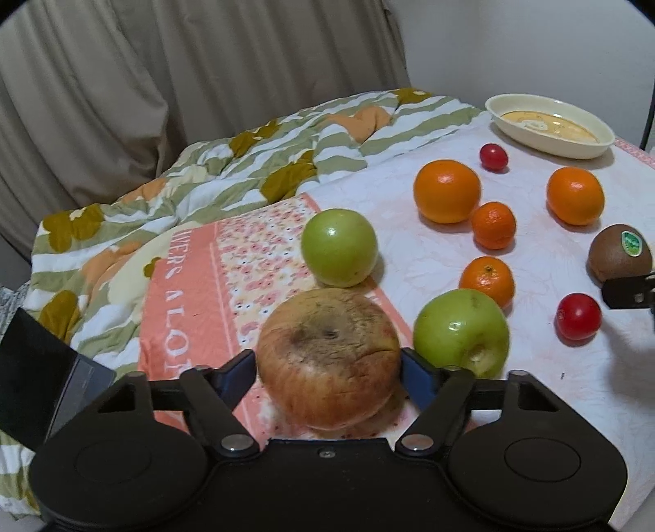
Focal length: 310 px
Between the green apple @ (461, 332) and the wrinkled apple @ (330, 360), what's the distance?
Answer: 0.061 m or so.
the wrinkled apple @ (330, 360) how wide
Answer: Maybe 0.064 m.
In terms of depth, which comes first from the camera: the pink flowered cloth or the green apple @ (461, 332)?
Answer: Closer: the green apple
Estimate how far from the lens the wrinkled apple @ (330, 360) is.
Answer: Close to 0.118 m.
